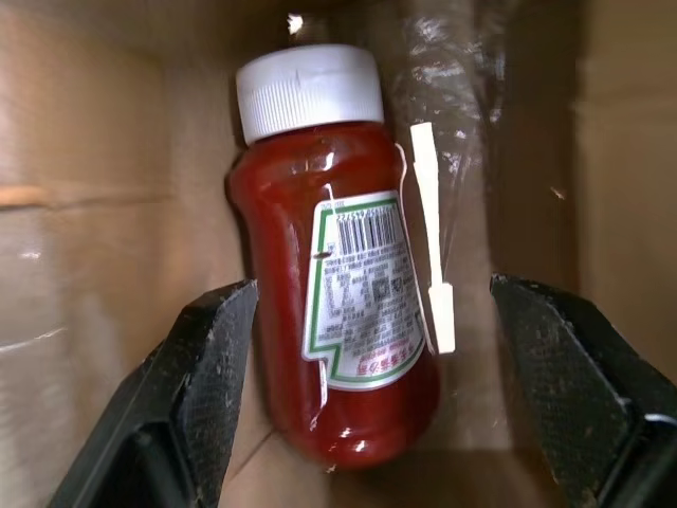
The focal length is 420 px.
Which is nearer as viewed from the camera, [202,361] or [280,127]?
[202,361]

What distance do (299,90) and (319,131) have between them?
0.01 m

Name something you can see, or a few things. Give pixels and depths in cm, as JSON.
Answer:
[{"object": "red squeeze bottle", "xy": [333, 255], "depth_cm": 12.4}]

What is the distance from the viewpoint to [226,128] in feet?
0.45

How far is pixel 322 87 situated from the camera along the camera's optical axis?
12.3cm

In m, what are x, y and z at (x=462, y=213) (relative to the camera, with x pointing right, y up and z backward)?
(0.048, 0.015, -0.156)

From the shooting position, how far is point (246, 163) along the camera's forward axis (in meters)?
0.13

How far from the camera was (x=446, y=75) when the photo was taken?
150 millimetres

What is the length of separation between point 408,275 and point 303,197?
4.5cm

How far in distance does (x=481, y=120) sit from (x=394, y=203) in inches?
1.91

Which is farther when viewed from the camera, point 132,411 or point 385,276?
point 385,276

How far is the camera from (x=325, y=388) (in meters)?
0.13

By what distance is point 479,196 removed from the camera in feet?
0.50

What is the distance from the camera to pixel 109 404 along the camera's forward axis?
6.4 centimetres

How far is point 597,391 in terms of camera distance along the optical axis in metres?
0.07

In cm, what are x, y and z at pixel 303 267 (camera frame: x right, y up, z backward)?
(-0.9, -0.4, -12.4)

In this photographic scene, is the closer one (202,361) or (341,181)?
(202,361)

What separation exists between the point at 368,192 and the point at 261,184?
32 mm
